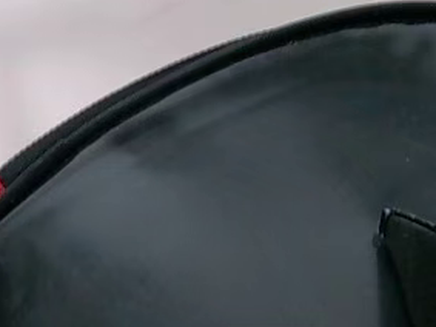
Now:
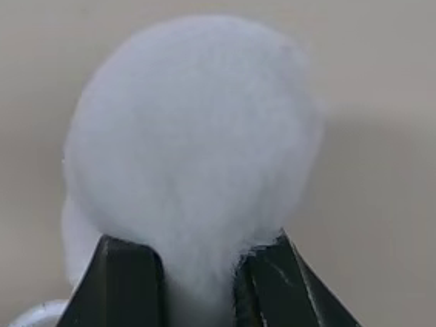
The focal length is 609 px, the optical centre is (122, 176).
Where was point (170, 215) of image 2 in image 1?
out of view
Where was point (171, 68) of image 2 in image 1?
out of view
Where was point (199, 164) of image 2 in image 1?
out of view
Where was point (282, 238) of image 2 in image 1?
on the gripper
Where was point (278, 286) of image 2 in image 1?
on the gripper
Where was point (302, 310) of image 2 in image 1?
on the gripper
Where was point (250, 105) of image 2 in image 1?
out of view
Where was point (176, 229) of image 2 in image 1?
out of view
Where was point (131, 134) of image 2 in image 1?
out of view
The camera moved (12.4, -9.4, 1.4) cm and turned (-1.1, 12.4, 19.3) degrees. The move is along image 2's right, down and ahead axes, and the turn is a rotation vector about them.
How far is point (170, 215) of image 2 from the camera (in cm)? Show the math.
Same point in image 1: out of view, so can't triangulate
Depth ≈ 7.8 cm
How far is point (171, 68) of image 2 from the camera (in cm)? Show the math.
Same point in image 1: out of view, so can't triangulate
Depth ≈ 8.5 cm
